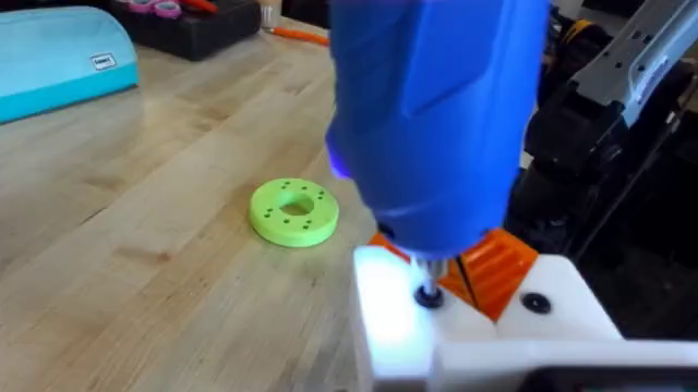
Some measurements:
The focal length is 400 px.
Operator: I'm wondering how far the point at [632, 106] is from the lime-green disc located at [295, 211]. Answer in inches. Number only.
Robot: 13.2
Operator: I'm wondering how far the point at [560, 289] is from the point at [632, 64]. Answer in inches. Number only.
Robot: 14.7
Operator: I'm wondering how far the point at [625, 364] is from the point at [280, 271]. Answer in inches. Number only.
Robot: 11.7
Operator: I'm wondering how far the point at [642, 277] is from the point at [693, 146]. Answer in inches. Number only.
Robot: 21.6
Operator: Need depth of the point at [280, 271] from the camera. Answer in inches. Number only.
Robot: 13.7
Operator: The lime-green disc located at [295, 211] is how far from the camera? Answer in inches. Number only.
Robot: 15.8
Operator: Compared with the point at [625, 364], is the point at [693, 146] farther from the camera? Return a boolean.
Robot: True
